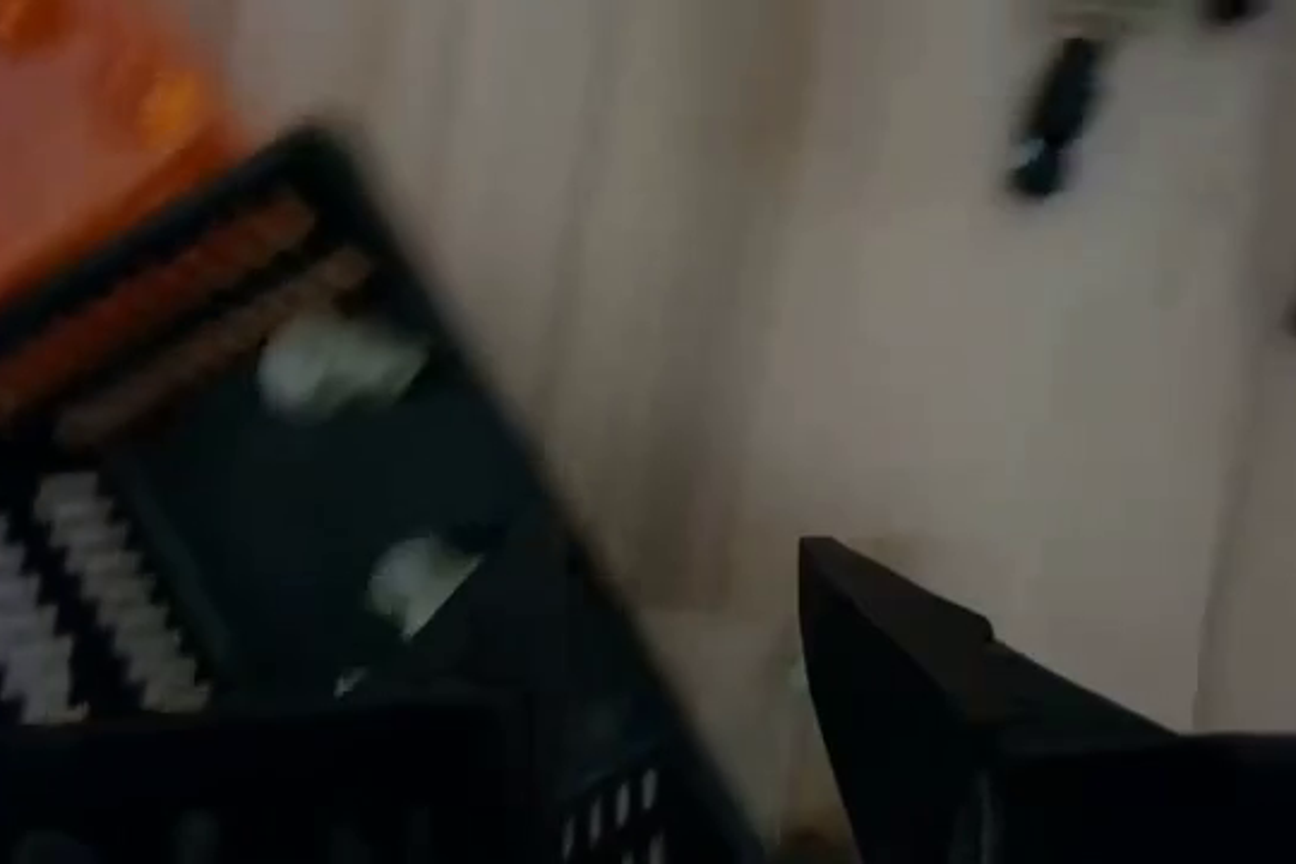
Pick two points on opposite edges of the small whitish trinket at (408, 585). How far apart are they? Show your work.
Actual size: about 2.3 cm
Opposite edges: (382, 614), (445, 544)
Size in pixels = sqrt((445 - 382)^2 + (614 - 544)^2) = 94 px
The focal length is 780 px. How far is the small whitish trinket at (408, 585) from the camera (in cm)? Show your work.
Distance from the camera = focal length * actual size / size in pixels = 780 * 2.3 / 94 = 19.1 cm
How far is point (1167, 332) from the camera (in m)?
0.186
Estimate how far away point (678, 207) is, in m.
0.188
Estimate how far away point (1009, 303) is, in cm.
18.7
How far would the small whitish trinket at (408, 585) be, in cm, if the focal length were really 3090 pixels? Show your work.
Distance from the camera = focal length * actual size / size in pixels = 3090 * 2.3 / 94 = 75.6 cm
